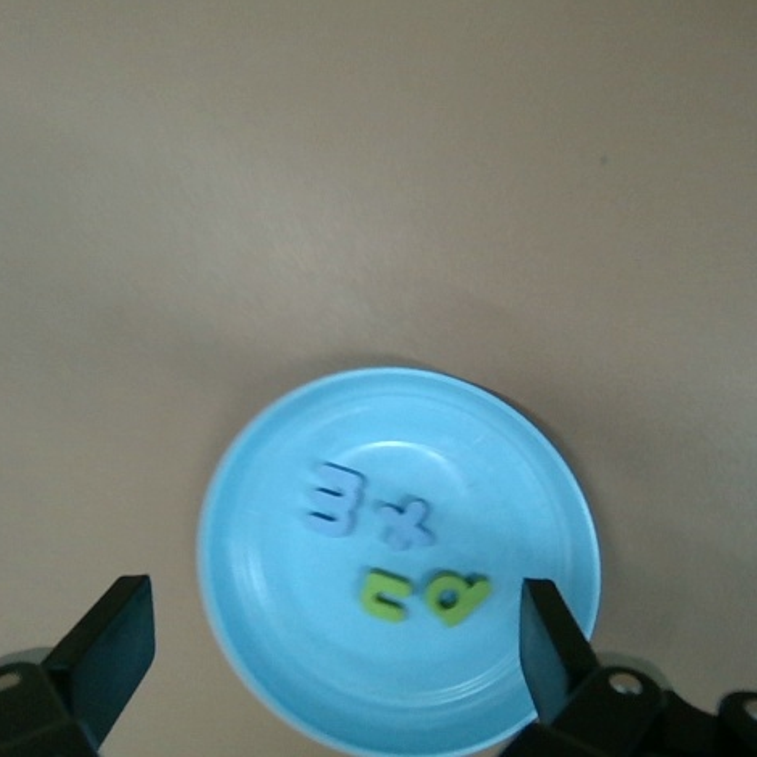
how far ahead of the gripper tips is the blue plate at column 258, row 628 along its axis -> 16.2 cm.
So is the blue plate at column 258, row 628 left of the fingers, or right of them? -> Left for the blue plate at column 258, row 628.
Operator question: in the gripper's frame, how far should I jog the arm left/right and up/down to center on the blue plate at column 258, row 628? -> The gripper should go 5.3 cm to the left and 8.7 cm down.
